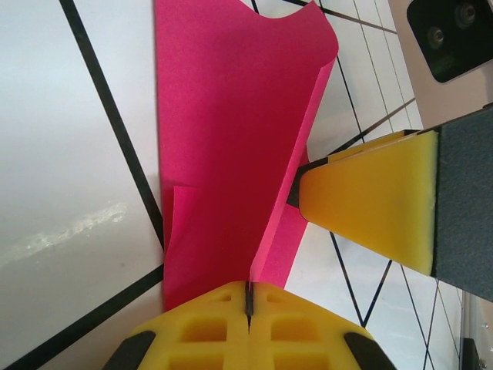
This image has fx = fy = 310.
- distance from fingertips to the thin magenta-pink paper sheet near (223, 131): 2.2 in.
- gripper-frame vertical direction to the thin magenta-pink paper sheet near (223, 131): Up.
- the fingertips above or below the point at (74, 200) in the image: Below.
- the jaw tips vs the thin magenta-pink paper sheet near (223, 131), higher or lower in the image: Lower.
